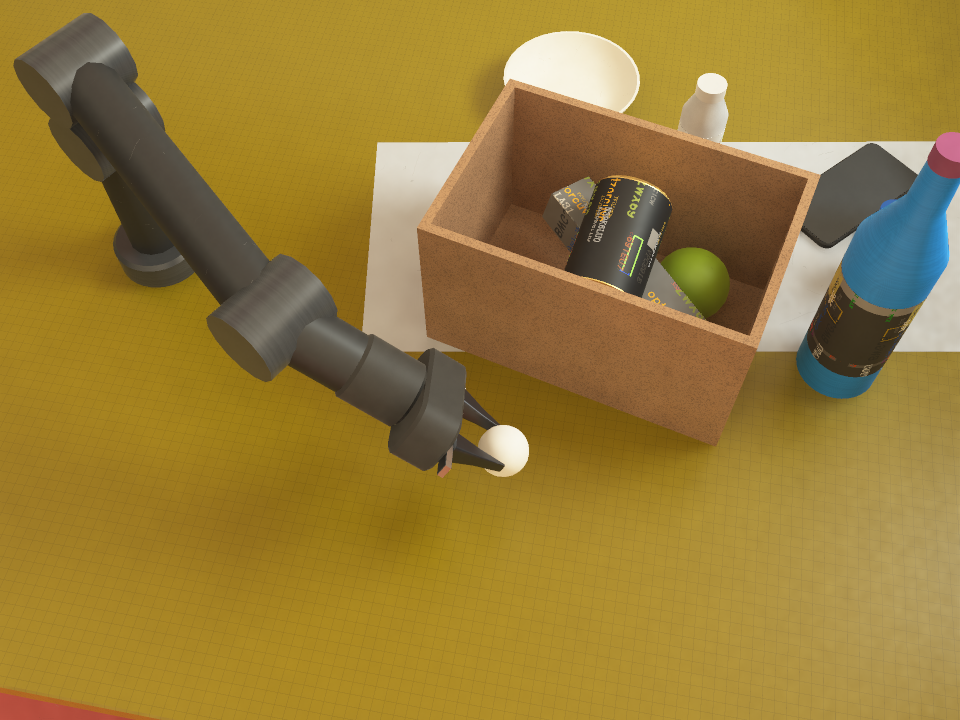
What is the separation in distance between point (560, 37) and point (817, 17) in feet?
1.100

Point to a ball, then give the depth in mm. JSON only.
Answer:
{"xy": [505, 448], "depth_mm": 812}

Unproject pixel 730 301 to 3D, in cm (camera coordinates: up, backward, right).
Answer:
(5.9, -102.3, 25.5)

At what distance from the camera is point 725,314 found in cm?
101.5

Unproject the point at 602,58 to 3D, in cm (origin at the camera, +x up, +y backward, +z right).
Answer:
(35.6, -118.8, 14.5)

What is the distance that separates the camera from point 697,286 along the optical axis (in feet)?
3.129

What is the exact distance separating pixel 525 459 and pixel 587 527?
0.117 meters

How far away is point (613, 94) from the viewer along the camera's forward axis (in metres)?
1.173

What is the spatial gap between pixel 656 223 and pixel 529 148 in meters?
0.181

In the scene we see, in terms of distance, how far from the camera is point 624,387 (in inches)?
36.40

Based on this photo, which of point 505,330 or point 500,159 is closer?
point 505,330

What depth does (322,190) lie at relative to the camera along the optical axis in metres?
1.110

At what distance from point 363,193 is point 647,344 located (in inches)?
16.02

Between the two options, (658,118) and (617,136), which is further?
(658,118)

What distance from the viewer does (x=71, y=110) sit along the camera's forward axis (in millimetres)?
832

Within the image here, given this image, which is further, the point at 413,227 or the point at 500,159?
the point at 413,227

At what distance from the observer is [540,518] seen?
35.53 inches

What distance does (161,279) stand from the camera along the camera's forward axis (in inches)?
40.38

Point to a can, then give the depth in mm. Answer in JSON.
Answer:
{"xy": [620, 233], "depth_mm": 882}
